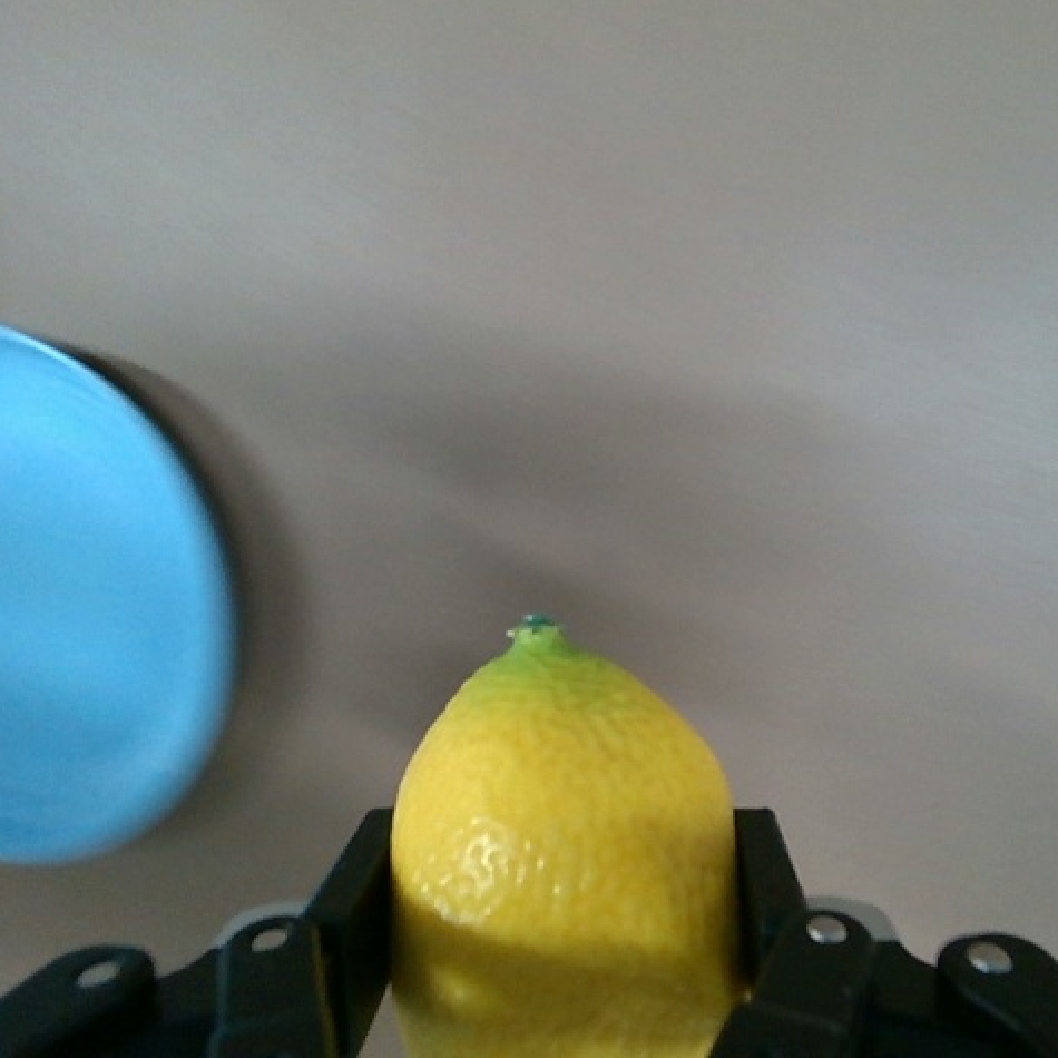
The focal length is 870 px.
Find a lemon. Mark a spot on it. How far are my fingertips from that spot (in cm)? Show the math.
Where the fingertips would meet: pixel (572, 840), depth ≈ 16.4 cm
Lemon: pixel (562, 834), depth ≈ 12.7 cm
Ahead = object depth − fingertip depth = 12.7 − 16.4 = -3.7 cm
Right of the fingertips ≈ 0.1 cm
Down from the fingertips ≈ -1.4 cm
Total distance = √(ahead² + right² + down²) = √((-3.7)² + 0.1² + (-1.4)²) = 4.0 cm
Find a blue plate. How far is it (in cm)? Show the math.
Location: (72, 584)
Edge pixels: (73, 357), (73, 856)
Apparent size = 856 − 357 = 499 px
Physical size ≈ 18.2 cm
Depth = focal length × physical size ÷ apparent size = 870 × 18.2 ÷ 499 = 31.7 cm
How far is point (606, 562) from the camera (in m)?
0.29
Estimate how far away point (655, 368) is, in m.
0.28
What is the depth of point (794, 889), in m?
0.13
